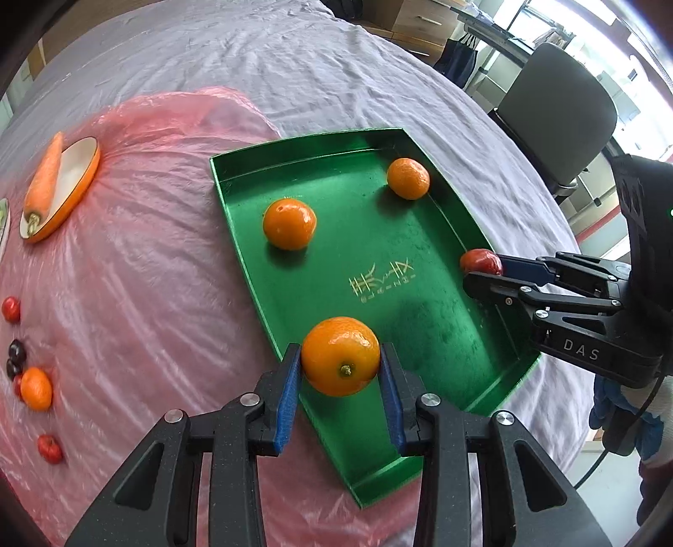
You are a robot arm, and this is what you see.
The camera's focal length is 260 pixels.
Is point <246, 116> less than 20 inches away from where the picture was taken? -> yes
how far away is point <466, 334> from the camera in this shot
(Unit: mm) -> 216 millimetres from the camera.
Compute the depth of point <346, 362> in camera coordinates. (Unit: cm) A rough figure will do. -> Estimated at 10 centimetres.
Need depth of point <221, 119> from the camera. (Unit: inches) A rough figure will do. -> Depth: 9 inches.
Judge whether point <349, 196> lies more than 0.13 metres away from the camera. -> yes
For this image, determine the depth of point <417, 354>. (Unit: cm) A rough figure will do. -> Its depth is about 20 centimetres.
